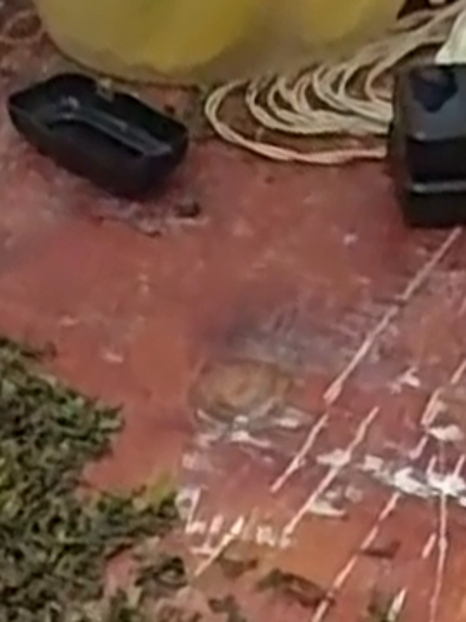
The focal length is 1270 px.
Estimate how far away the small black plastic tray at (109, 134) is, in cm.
70.0
